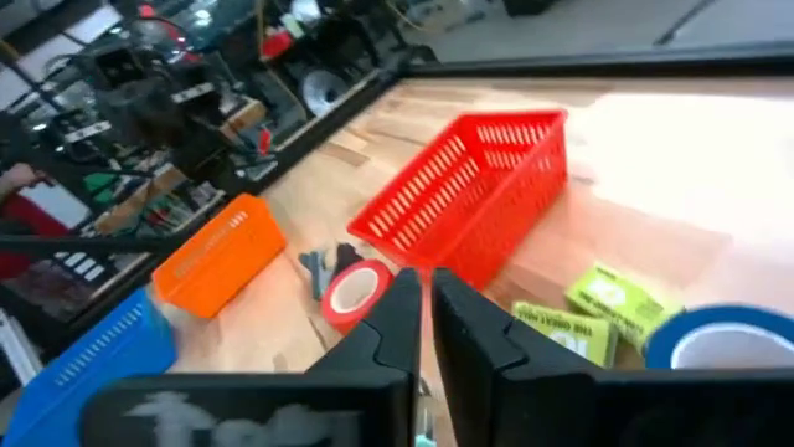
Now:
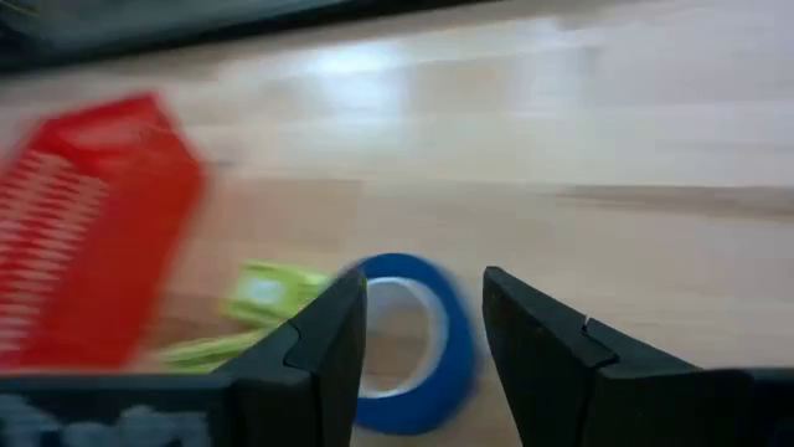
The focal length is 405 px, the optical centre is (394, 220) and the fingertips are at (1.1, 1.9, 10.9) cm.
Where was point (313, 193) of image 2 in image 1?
[671, 228]
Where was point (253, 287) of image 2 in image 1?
[595, 285]
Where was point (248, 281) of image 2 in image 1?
[592, 279]
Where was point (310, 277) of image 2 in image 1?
[654, 296]
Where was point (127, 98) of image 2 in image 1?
[536, 112]
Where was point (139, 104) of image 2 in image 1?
[543, 118]
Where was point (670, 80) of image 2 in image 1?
out of view
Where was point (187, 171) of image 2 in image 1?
[556, 177]
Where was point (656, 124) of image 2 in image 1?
out of view
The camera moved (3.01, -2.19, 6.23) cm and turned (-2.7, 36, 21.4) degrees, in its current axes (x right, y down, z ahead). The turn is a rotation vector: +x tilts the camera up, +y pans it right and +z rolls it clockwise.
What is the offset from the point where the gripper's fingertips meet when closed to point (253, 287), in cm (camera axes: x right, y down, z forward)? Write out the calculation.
Match in image 1: (595, 285)
Lens distortion: small
Without the rotation = (595, 285) rotated by (2.7, -36, -21.4) degrees = (336, 235)
Disparity in x = 336 − 253 = 83 px
Pixels from centre = 336 − 394 = -58 px
Depth = (focal length × move right − pixels from centre × move ahead) ÷ disparity = (405 × 3.01 − (-58) × 6.23) ÷ 83 = (1219.05 − (-361.34)) ÷ 83 = 1580.39 ÷ 83 = 19.0 cm
Right of the camera = (x − centre x) × depth ÷ focal length = (253 − 394) × 19.0 ÷ 405 = -6.6 cm
Down from the camera = (y − centre y) × depth ÷ focal length = (287 − 220) × 19.0 ÷ 405 = 3.1 cm
Offset = (right, down, depth) − fingertips = (-6.6, 3.1, 19.0) − (1.1, 1.9, 10.9) = (-7.7, 1.2, 8.1) cm
Would closing now pinch that exact spot? no
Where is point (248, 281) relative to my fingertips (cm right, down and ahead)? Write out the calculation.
Match in image 1: (592, 279)
Lens distortion: small
Without the rotation = (592, 279) rotated by (2.7, -36, -21.4) degrees = (332, 231)
Disparity in x = 332 − 248 = 84 px
Pixels from centre = 332 − 394 = -62 px
Depth = (focal length × move right − pixels from centre × move ahead) ÷ disparity = (405 × 3.01 − (-62) × 6.23) ÷ 84 = (1219.05 − (-386.26)) ÷ 84 = 1605.31 ÷ 84 = 19.1 cm
Right of the camera = (x − centre x) × depth ÷ focal length = (248 − 394) × 19.1 ÷ 405 = -6.9 cm
Down from the camera = (y − centre y) × depth ÷ focal length = (281 − 220) × 19.1 ÷ 405 = 2.9 cm
Offset = (right, down, depth) − fingertips = (-6.9, 2.9, 19.1) − (1.1, 1.9, 10.9) = (-8.0, 1.0, 8.2) cm
Would closing now pinch that exact spot? no
